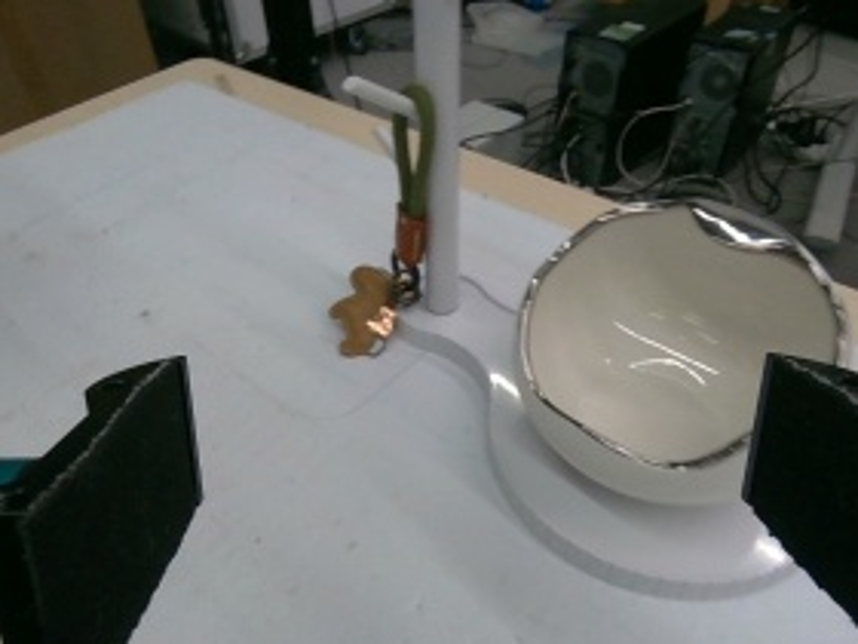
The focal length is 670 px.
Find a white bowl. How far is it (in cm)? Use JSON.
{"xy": [678, 292], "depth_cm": 30.6}
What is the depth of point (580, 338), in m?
0.315
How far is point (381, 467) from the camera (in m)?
0.334
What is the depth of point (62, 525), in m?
0.064
